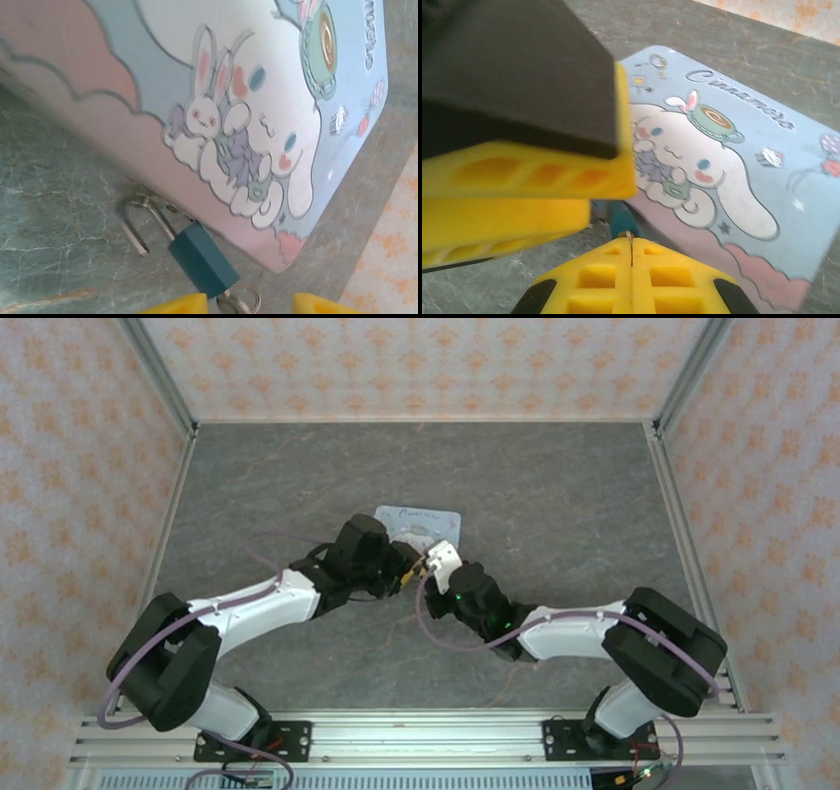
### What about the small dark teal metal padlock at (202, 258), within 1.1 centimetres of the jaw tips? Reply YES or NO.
NO.

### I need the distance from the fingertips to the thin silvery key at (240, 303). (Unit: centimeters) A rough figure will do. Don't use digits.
Two centimetres.

